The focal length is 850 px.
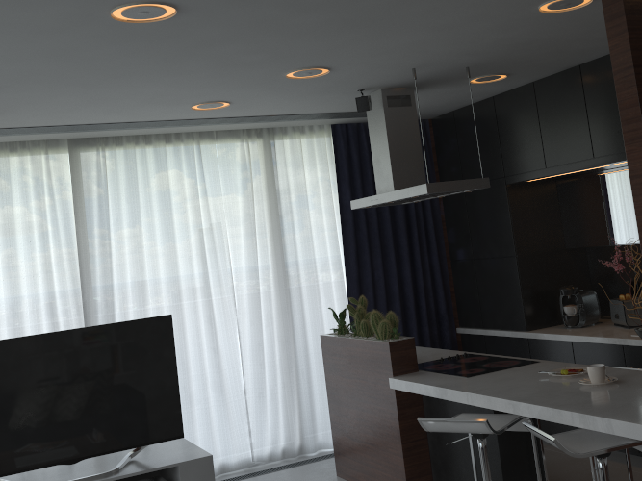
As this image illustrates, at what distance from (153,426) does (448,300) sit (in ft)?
10.2

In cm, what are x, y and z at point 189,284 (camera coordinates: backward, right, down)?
(-645, -98, 32)

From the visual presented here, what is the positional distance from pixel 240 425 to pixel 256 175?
1895 mm

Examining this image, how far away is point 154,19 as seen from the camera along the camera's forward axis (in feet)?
11.1

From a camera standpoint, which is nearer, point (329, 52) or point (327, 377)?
point (329, 52)

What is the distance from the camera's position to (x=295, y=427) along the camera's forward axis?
263 inches

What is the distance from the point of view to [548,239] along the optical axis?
256 inches

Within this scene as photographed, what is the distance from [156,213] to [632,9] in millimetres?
4172

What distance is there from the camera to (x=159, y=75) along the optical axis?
4394 mm

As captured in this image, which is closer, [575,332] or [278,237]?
[575,332]

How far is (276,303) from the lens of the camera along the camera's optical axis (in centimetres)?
674

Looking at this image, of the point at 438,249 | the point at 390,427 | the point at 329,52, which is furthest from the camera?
the point at 438,249

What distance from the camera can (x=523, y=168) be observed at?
242 inches

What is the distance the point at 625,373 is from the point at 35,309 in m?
3.92

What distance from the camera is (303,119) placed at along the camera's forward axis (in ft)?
21.1

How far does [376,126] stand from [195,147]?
1613 millimetres

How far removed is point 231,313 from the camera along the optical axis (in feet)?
21.5

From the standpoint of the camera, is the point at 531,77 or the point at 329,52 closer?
the point at 329,52

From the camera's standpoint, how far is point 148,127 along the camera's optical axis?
5.95 m

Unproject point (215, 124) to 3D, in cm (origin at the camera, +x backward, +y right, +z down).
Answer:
(-617, -77, -85)

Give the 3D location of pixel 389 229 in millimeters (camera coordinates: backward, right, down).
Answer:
(-7036, 566, -94)

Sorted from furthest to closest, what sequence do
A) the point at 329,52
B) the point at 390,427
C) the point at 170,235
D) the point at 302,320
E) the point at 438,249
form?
the point at 438,249 → the point at 302,320 → the point at 170,235 → the point at 390,427 → the point at 329,52

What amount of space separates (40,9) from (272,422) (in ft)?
14.0
